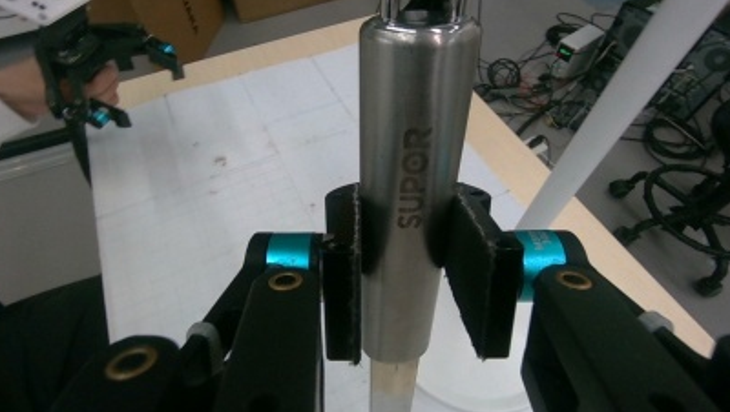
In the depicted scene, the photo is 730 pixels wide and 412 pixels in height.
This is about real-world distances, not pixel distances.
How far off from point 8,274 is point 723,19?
2.377 meters

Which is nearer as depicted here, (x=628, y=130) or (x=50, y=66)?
(x=50, y=66)

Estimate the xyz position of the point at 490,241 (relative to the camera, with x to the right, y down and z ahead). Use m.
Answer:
(0.024, 0.007, 0.075)

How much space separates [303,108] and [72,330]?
0.463 meters

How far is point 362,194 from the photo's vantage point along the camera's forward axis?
0.096 m

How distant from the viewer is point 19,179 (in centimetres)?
126.1

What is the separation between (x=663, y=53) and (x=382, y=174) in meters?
0.144

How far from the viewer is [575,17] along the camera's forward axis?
1970 mm

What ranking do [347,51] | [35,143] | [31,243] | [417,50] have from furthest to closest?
[35,143], [31,243], [347,51], [417,50]

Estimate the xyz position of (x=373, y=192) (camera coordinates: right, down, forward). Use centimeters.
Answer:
(0.2, -0.3, 9.2)

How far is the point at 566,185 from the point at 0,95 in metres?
0.570

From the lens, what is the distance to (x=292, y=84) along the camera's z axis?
653mm

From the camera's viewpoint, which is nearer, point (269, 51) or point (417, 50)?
point (417, 50)

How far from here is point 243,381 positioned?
0.048 metres

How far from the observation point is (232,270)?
46.2cm

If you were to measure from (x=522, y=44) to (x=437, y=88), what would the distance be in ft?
6.735

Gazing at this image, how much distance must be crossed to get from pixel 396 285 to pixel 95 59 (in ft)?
1.606

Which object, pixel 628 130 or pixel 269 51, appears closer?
pixel 269 51

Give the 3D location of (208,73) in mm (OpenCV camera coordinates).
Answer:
(-269, -229, 679)

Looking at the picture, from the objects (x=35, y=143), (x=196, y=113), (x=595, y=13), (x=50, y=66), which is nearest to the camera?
(x=50, y=66)

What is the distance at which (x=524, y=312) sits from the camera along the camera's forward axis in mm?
425

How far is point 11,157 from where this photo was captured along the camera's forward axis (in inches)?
51.46

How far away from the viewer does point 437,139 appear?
82mm
